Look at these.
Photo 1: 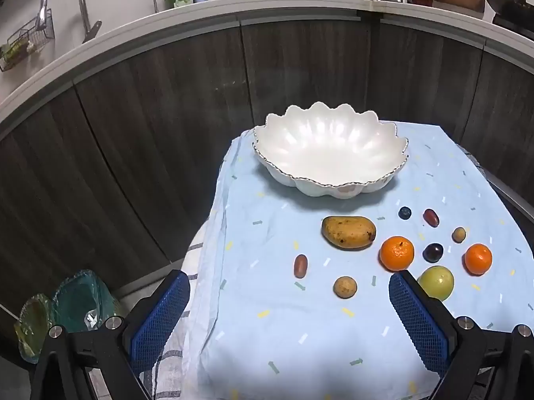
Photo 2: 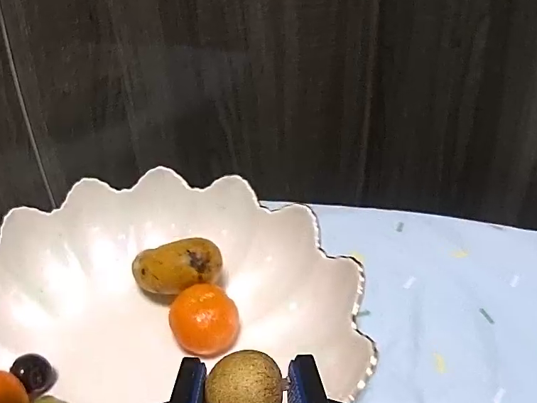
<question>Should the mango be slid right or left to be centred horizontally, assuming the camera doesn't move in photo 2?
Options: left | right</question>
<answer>right</answer>
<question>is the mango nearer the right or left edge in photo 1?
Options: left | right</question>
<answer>right</answer>
